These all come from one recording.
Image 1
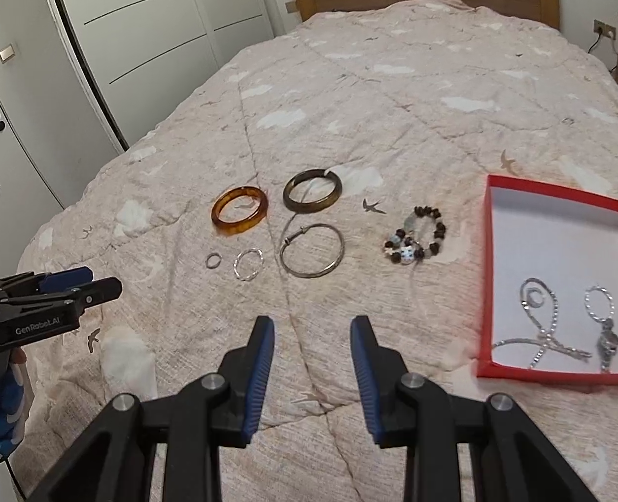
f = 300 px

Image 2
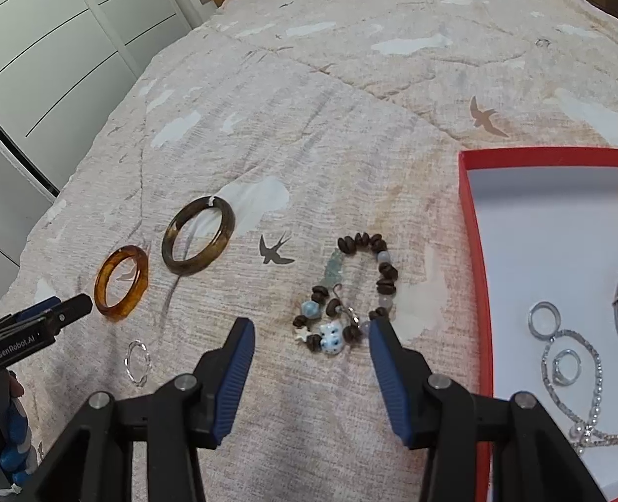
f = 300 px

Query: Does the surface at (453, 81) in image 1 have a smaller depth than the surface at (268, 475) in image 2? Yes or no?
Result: No
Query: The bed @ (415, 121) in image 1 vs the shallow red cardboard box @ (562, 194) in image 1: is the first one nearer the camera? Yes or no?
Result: No
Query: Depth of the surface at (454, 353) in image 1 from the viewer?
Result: Approx. 8.2 in
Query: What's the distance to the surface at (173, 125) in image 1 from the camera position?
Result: Approx. 28.0 in
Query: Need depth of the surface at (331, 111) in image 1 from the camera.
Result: Approx. 20.5 in
